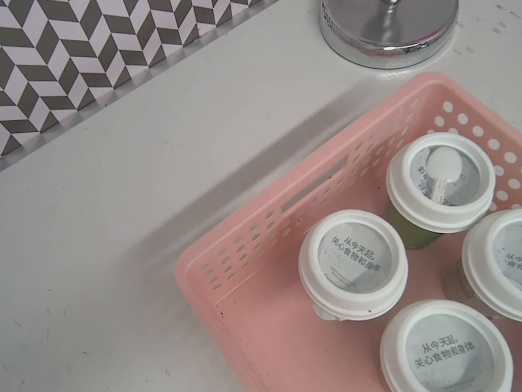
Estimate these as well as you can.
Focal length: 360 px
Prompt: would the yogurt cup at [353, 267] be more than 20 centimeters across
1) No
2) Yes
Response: 1

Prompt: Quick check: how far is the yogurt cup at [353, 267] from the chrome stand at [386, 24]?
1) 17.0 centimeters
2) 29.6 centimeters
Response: 2

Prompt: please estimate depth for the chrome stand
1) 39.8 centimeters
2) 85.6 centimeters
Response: 1

